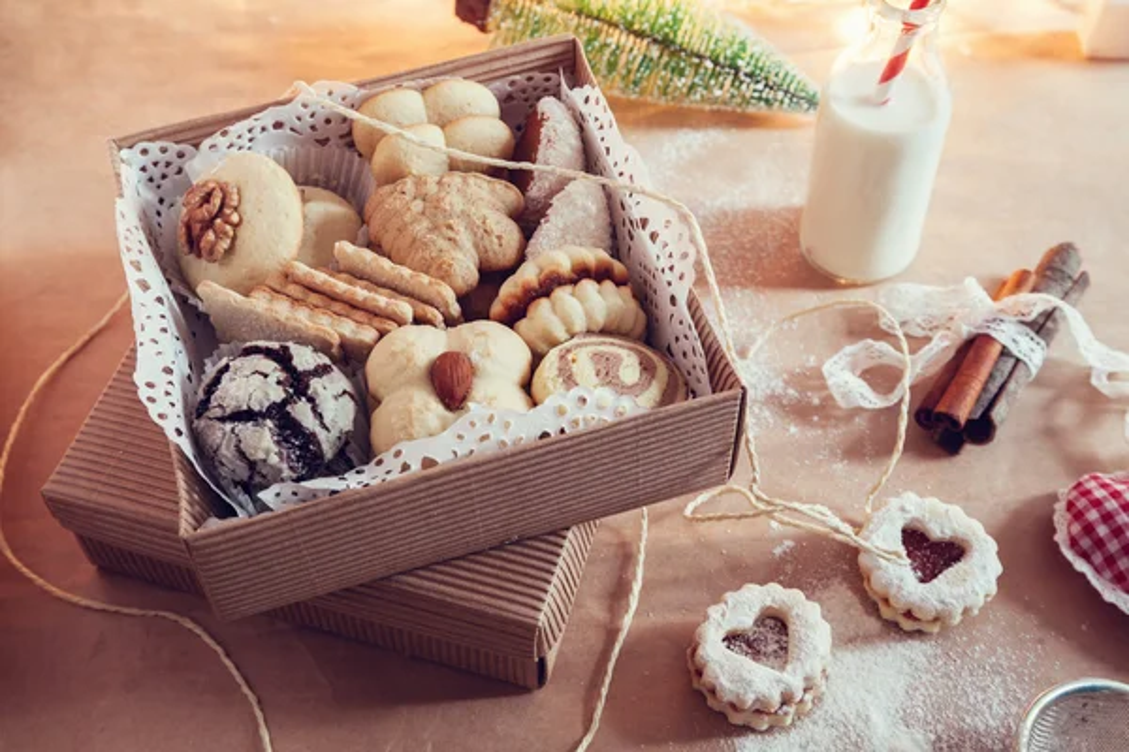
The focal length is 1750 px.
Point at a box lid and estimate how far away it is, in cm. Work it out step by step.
Location: (416, 602)
Edges: (63, 463), (567, 617)
Apparent size = √((567 - 63)² + (617 - 463)²) = 527 px
Actual size ≈ 16.7 cm
Distance from the camera = focal length · actual size / apparent size = 1750 · 16.7 / 527 = 55.5 cm
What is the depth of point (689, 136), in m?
0.77
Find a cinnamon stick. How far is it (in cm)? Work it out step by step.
Location: (1049, 284)
Edges: (969, 440), (1071, 243)
Apparent size = √((1071 - 969)² + (440 - 243)²) = 222 px
Actual size ≈ 8.6 cm
Distance from the camera = focal length · actual size / apparent size = 1750 · 8.6 / 222 = 67.8 cm
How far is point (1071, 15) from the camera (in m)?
0.84
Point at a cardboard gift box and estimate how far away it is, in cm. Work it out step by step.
Location: (461, 484)
Edges: (196, 574), (710, 331)
Apparent size = √((710 - 196)² + (574 - 331)²) = 569 px
Actual size ≈ 17.3 cm
Distance from the camera = focal length · actual size / apparent size = 1750 · 17.3 / 569 = 53.2 cm
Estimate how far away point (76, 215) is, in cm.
72.5
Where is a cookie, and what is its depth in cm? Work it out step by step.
Location: (273, 414)
Edges: (196, 442), (352, 388)
Apparent size = √((352 - 196)² + (442 - 388)²) = 165 px
Actual size ≈ 5.2 cm
Distance from the camera = focal length · actual size / apparent size = 1750 · 5.2 / 165 = 55.2 cm
